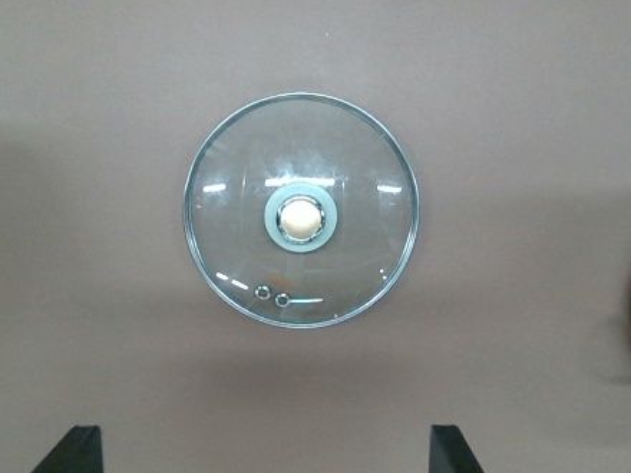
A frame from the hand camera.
Please report the distance between the lens and point (423, 317). (Unit: centimeters)
Answer:
58.5 cm
Please report the distance between the lens and point (505, 9). (Unit: centimeters)
Answer:
54.9 cm
Camera-to-point (293, 316) range (centimeters)?
Answer:
58.0 cm
Does point (405, 379) sit beyond the 40 cm mark from the camera? Yes or no?
Answer:
Yes
